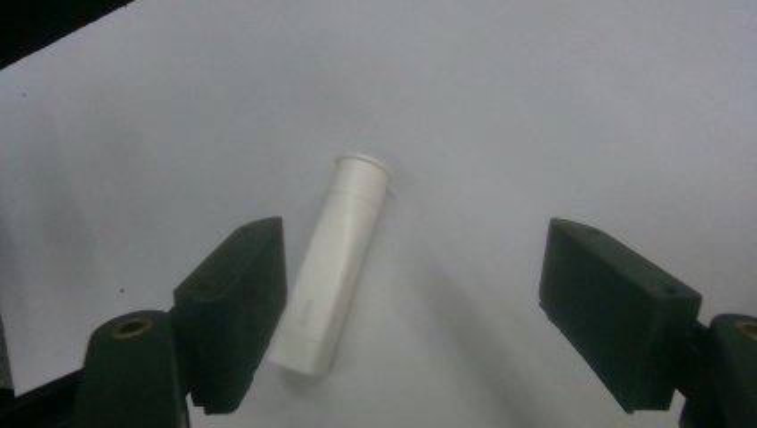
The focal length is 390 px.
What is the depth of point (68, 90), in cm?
25.2
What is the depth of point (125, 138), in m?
0.227
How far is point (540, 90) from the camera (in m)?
0.194
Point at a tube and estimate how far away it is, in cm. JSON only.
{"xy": [334, 263], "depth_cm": 15.2}
